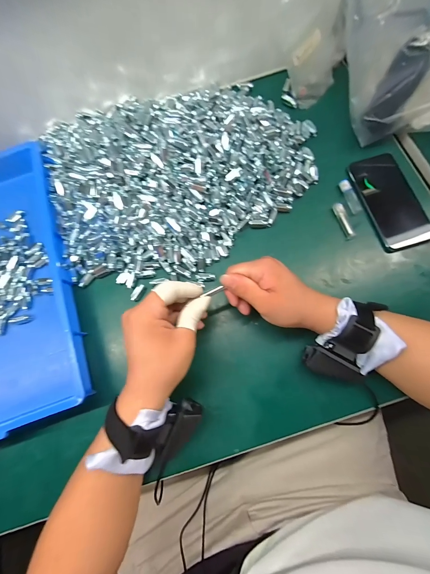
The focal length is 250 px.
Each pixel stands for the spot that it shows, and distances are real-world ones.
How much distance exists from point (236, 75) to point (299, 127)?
157 mm

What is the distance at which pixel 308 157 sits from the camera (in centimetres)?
40.5

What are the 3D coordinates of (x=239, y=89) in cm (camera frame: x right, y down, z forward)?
(4.5, -36.0, 45.6)

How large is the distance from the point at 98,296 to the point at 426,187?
53.5cm

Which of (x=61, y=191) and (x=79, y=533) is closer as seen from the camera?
(x=79, y=533)

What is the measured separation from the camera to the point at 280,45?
370 millimetres

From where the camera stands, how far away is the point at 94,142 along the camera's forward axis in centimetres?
38.5

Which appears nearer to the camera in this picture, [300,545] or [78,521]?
[78,521]

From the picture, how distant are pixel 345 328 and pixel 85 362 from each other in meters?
0.340

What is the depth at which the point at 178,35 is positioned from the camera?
0.413 m

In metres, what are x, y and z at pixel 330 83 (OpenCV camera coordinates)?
(0.205, -0.360, 0.441)

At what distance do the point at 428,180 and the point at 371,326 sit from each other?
291mm

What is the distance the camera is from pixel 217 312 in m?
0.362

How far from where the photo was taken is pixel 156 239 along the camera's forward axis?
1.226 ft

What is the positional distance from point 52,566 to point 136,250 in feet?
1.155

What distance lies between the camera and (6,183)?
56.8cm

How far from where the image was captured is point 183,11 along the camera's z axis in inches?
15.69

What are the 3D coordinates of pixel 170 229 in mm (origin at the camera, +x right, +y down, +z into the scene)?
(-65, -84, 365)

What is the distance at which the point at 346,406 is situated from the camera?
12.44 inches

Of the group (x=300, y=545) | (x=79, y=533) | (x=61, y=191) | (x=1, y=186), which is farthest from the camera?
(x=1, y=186)

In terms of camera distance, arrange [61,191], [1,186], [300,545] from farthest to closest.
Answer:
[1,186]
[61,191]
[300,545]

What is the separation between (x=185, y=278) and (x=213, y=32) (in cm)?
41.8

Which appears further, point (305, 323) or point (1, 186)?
point (1, 186)
